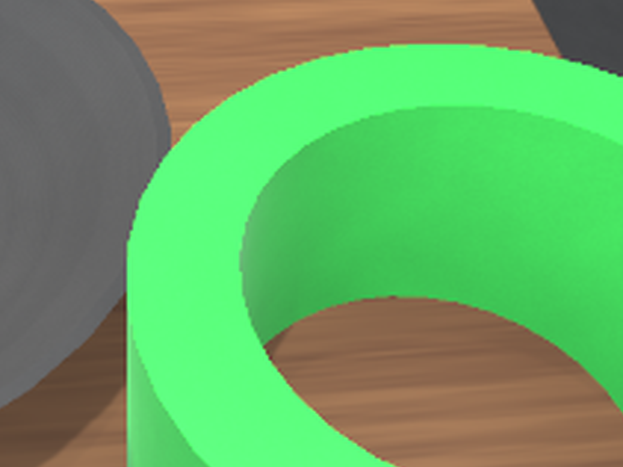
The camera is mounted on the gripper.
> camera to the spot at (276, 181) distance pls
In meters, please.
0.178 m.
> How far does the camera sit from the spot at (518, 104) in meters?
0.194 m.
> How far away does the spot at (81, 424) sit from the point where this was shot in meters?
0.195 m.
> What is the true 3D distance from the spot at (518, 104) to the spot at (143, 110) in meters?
0.072 m.
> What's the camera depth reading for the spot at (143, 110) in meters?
0.221 m.
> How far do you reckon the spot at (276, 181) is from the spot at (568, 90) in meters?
0.054 m.
